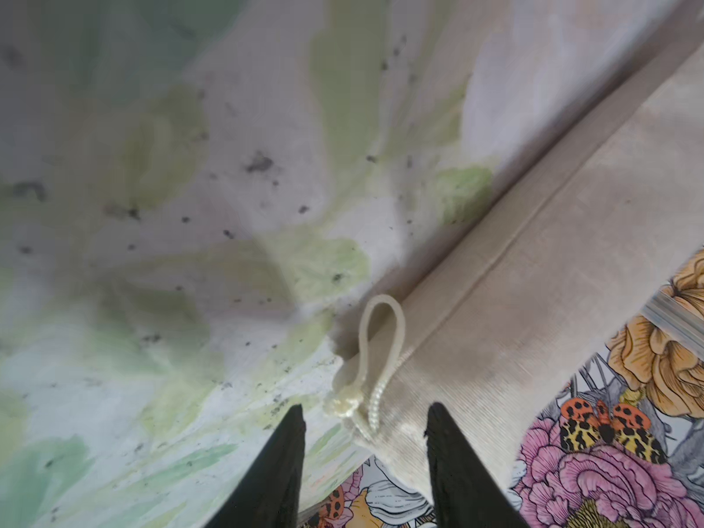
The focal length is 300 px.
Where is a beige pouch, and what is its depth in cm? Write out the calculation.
Location: (591, 232)
Opposite edges: (516, 184), (650, 295)
Size in the image = √((650 - 516)² + (295 - 184)²) = 174 px
True size ≈ 7.4 cm
Distance from the camera = focal length · true size / size in the image = 300 · 7.4 / 174 = 12.8 cm
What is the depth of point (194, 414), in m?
0.107
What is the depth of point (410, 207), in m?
0.107
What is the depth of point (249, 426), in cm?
14.1
